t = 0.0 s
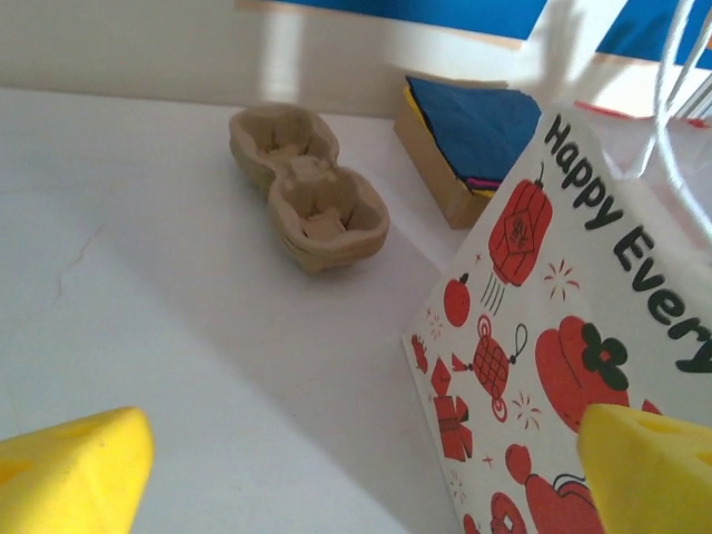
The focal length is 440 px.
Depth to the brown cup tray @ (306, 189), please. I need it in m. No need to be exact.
0.43 m
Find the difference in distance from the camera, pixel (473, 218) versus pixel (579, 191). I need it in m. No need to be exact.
0.31 m
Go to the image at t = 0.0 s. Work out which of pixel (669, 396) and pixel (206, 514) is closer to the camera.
pixel (669, 396)
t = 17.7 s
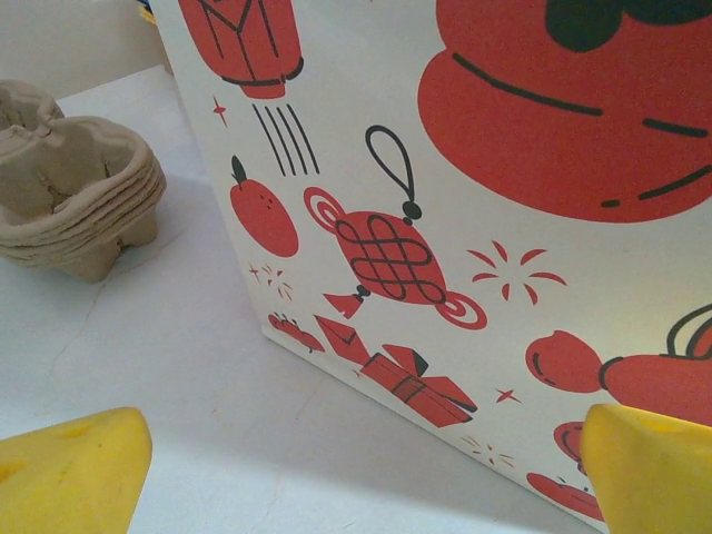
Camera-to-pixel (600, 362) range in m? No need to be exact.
0.12 m
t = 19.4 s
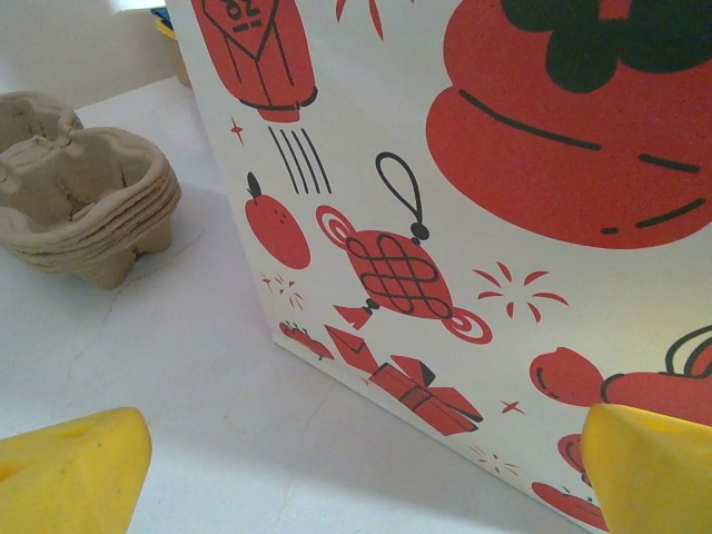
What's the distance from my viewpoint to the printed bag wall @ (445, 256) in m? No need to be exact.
0.12 m
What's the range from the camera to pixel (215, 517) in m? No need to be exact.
0.21 m
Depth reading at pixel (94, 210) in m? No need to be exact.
0.25 m
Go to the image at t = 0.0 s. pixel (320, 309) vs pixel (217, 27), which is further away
pixel (217, 27)
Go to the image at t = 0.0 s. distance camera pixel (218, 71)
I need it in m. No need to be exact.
0.58 m
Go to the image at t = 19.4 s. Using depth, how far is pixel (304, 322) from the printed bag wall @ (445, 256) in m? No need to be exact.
0.11 m
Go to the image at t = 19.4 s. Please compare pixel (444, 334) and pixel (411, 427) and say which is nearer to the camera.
pixel (444, 334)
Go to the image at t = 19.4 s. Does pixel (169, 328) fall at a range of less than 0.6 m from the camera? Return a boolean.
true
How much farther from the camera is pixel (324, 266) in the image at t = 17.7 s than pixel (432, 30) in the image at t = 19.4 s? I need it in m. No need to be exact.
0.09 m
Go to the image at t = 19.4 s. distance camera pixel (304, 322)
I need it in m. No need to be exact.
0.22 m
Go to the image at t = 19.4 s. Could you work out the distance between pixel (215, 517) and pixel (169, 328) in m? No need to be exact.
0.12 m
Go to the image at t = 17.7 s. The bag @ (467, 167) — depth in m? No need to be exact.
0.10 m
